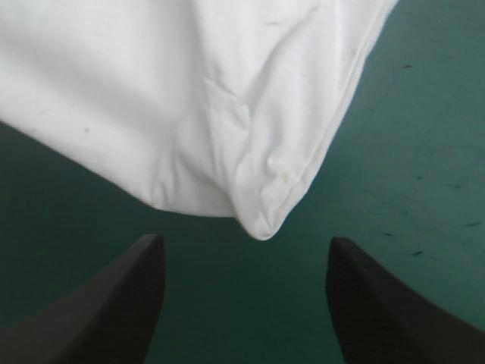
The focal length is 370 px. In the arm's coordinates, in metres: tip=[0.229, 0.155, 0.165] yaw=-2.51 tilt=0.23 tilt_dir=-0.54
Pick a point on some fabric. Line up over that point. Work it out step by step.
Fabric: pixel (122, 96)
Going straight down, the gripper lands at: (256, 207)
Error right in the image ~ -0.072 m
Error up in the image ~ 0.054 m
Image right, in the arm's axes = (cos(yaw), sin(yaw)) = (cos(-2.51), sin(-2.51)) = (-0.807, -0.590)
Image up, in the arm's axes = (-sin(yaw), cos(yaw)) = (0.590, -0.807)
Move = error right * image right + error up * image up = -0.072 * (-0.807, -0.590) + 0.054 * (0.590, -0.807) = (0.090, -0.001) m
Goal = tip + move = (0.229, 0.155) + (0.090, -0.001) = (0.319, 0.154) m
Length of the move = sqrt(0.090**2 + (-0.001)**2) = 0.090 m
Lined up to begin with (within 0.02 m)? 0.090 >= 0.02, so no
